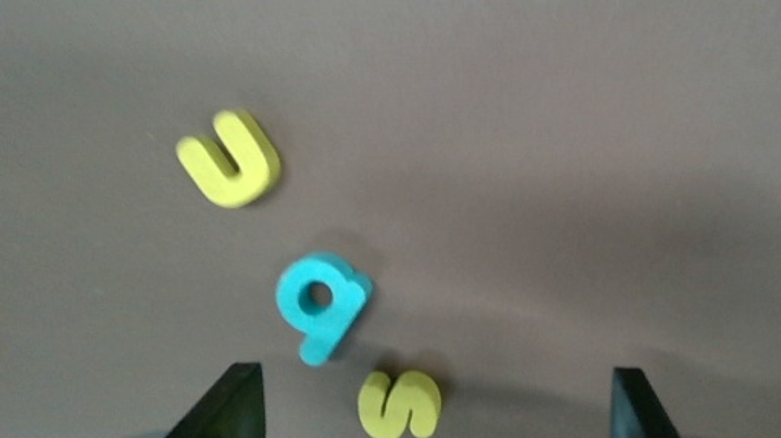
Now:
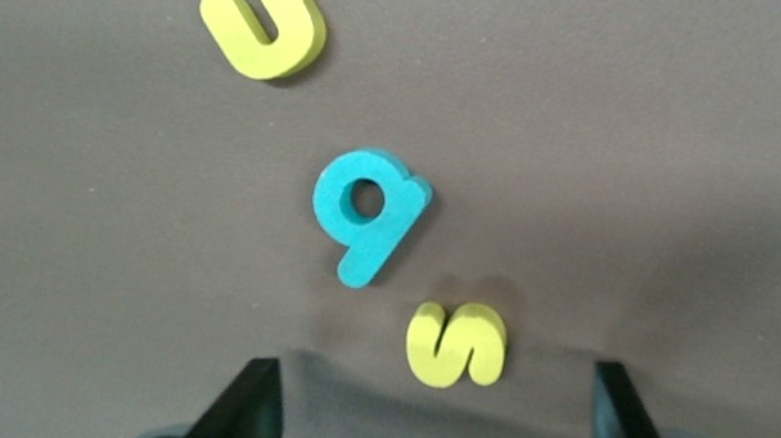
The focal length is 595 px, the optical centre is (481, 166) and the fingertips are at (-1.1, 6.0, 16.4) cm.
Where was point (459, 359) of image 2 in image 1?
[402, 418]
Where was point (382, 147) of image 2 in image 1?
[330, 251]
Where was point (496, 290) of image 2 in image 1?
[432, 359]
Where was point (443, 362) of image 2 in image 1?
[388, 421]
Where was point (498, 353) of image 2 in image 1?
[432, 413]
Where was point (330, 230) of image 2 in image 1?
[290, 321]
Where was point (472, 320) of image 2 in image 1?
[409, 388]
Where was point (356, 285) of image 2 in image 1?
[314, 363]
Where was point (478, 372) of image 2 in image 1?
[417, 429]
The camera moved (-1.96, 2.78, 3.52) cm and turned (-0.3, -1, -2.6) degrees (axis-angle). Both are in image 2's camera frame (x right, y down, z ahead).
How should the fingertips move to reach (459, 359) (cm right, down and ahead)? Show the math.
Same point in image 1: (402, 418)
Lens distortion: small
With the camera's turn undone = (402, 418) rotated by (0.3, 1, 2.6) degrees = (401, 410)
Shift in x = 401 - 459 = -58 px
Pixels from centre = 401 - 481 = -80 px
Depth = (focal length * move right - pixels from centre * move ahead) / shift = (595 * (-1.96) - (-80) * 3.52) / (-58) = (-1166.2 - (-281.6)) / (-58) = -884.6 / (-58) = 15.3 cm
Right of the camera = (x - centre x) * depth / focal length = (459 - 481) * 15.3 / 595 = -0.6 cm
Down from the camera = (y - centre y) * depth / focal length = (359 - 166) * 15.3 / 595 = 5.0 cm
Offset = (right, down, depth) - fingertips = (-0.6, 5.0, 15.3) - (-1.1, 6.0, 16.4) = (0.5, -1.0, -1.1) cm
If I closed now, would that point be between the fingertips? maybe
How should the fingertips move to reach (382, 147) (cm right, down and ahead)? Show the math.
Same point in image 1: (330, 251)
Lens distortion: small
With the camera's turn undone = (330, 251) rotated by (0.3, 1, 2.6) degrees = (338, 241)
Shift in y = 241 - 147 = 94 px
Pixels from centre = 241 - 166 = 75 px
Depth = (focal length * move down - pixels from centre * move ahead) / shift = (595 * 2.78 - 75 * 3.52) / 94 = (1654.1 - 264) / 94 = 1390.1 / 94 = 14.8 cm
Right of the camera = (x - centre x) * depth / focal length = (382 - 481) * 14.8 / 595 = -2.5 cm
Down from the camera = (y - centre y) * depth / focal length = (147 - 166) * 14.8 / 595 = -0.5 cm
Offset = (right, down, depth) - fingertips = (-2.5, -0.5, 14.8) - (-1.1, 6.0, 16.4) = (-1.4, -6.5, -1.6) cm
If I closed now, would that point be between the fingertips? no
